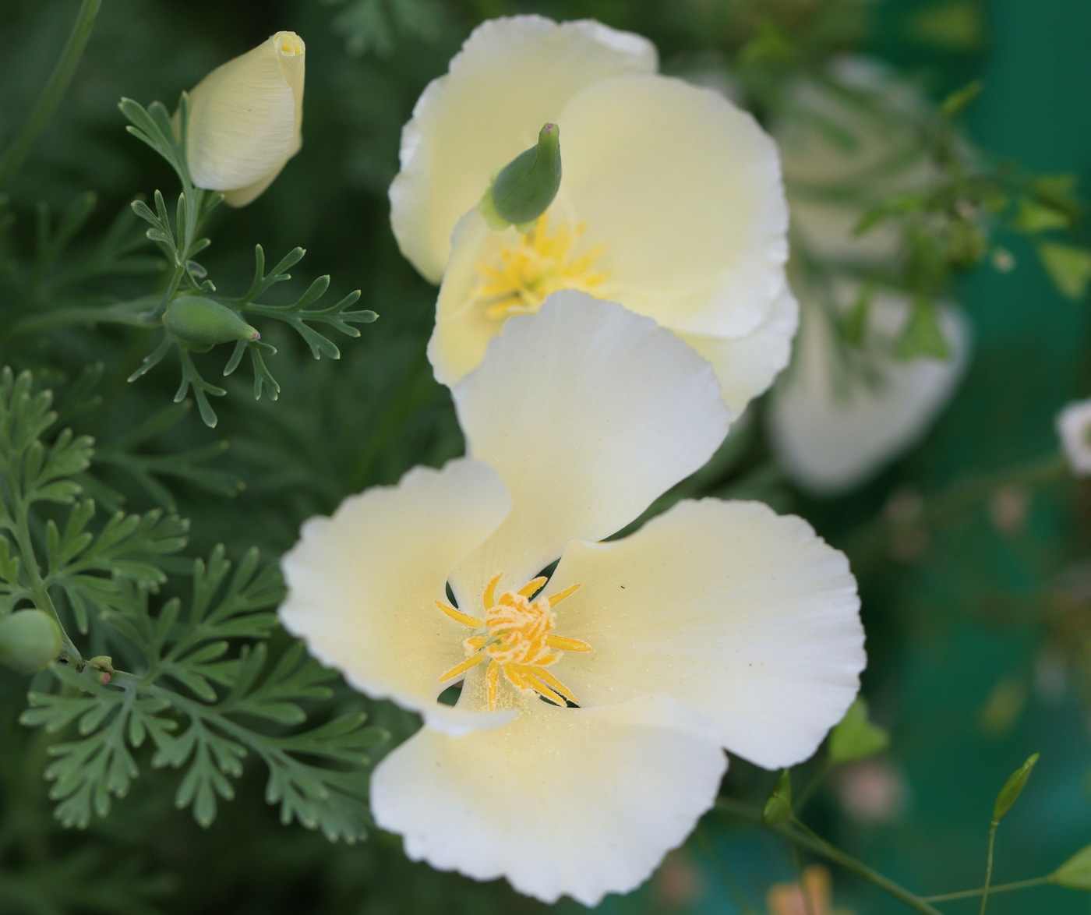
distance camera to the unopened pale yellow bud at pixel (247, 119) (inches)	7.0
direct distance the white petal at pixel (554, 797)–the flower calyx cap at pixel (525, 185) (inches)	2.6
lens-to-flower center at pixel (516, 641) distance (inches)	7.2
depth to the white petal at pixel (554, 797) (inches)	6.8
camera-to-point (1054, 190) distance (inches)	8.9
